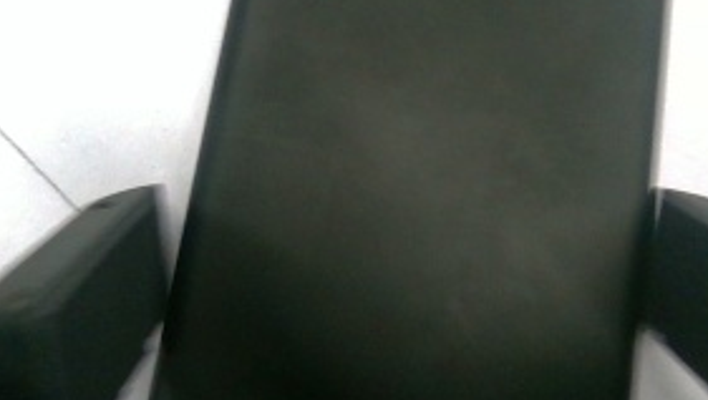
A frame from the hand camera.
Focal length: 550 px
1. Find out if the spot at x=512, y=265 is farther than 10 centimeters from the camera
no
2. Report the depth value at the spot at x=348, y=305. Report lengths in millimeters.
about 85 millimeters
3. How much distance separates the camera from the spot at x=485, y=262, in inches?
about 3 inches
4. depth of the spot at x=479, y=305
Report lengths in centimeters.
about 8 centimeters
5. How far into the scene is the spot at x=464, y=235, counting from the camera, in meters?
about 0.09 meters
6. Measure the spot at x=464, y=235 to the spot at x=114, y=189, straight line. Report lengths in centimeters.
about 6 centimeters
